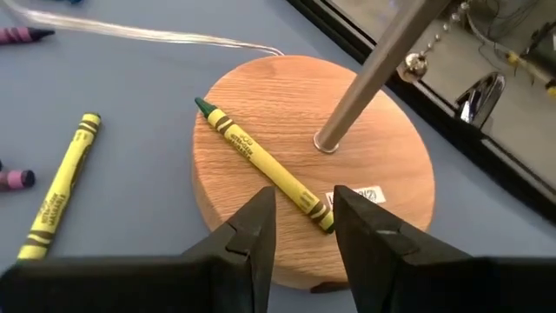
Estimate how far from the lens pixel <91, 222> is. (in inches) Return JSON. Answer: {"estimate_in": 5.2}
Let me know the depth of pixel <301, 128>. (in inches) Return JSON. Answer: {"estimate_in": 6.1}
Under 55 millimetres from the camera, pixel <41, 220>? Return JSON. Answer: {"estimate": false}
